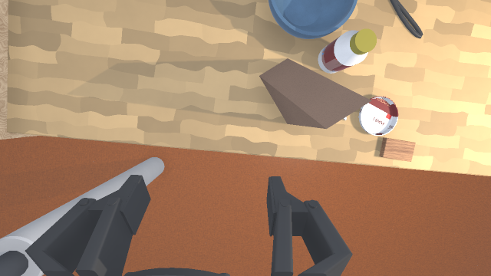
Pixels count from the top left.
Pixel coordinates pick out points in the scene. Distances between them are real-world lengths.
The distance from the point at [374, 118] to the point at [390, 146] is 5.9 centimetres.
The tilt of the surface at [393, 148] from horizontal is 0°.
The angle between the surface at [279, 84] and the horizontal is 58°.
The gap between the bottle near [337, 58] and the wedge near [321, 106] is 4.2 centimetres.
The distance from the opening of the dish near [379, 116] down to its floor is 0.9 centimetres.
